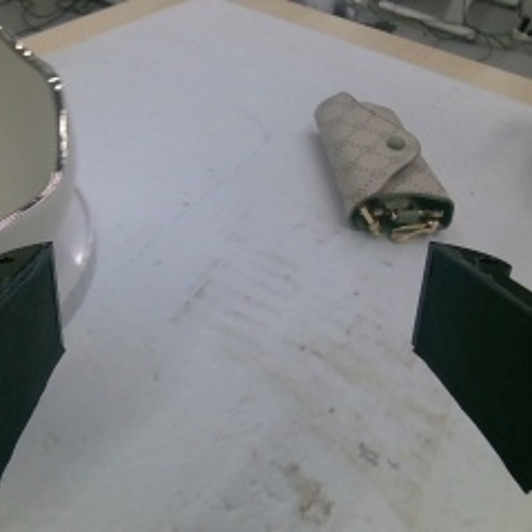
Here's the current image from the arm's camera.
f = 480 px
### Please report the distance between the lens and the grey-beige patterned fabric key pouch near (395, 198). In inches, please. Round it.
Roughly 11 inches.

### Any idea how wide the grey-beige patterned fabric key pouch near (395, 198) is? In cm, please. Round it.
Roughly 6 centimetres.

